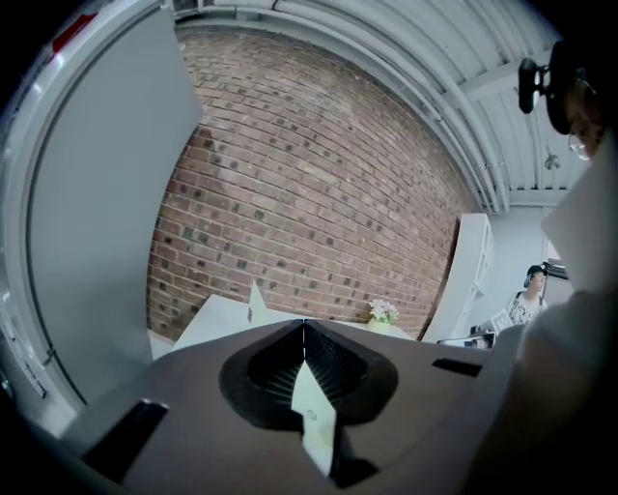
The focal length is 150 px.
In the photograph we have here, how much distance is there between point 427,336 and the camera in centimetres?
102.2

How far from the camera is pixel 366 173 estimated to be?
0.746m

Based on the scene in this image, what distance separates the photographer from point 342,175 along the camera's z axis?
70.7 centimetres

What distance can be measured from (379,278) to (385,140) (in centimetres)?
91.1

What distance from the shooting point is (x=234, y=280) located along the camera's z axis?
624mm

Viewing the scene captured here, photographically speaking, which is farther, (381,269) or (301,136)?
(381,269)

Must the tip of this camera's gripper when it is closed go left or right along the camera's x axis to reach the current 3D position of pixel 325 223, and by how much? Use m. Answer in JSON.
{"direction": "right", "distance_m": 0.090}

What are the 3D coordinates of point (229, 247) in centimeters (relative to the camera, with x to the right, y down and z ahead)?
(-34.2, 0.3, 60.4)

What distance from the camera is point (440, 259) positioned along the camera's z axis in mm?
1065

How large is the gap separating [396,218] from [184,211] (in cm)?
116.3

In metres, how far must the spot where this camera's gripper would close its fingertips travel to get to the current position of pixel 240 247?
0.592

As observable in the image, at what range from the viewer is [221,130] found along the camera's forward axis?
519 millimetres

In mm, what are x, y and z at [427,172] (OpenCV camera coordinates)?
(984, -608, 904)

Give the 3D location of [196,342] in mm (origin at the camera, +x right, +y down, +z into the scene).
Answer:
(-307, 268, 306)

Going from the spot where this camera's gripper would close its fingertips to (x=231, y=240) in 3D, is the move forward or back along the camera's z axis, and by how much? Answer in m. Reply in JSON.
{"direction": "forward", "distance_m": 0.492}

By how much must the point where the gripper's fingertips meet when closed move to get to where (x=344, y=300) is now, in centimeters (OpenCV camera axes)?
(21.2, 25.3, 68.9)

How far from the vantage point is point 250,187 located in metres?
0.597

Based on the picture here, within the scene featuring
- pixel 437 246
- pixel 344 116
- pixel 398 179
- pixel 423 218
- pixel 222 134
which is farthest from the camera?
pixel 437 246

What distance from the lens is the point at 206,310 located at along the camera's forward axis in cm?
46.0

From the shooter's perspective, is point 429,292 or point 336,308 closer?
point 336,308

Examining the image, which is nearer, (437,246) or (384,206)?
(384,206)

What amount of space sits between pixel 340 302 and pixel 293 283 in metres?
0.307

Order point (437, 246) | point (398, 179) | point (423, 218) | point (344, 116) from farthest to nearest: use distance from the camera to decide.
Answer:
1. point (437, 246)
2. point (423, 218)
3. point (398, 179)
4. point (344, 116)

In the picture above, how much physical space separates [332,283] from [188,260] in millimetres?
720

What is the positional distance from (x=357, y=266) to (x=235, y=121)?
993 millimetres

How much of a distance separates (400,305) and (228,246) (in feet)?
3.955

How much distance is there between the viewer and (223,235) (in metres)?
0.591
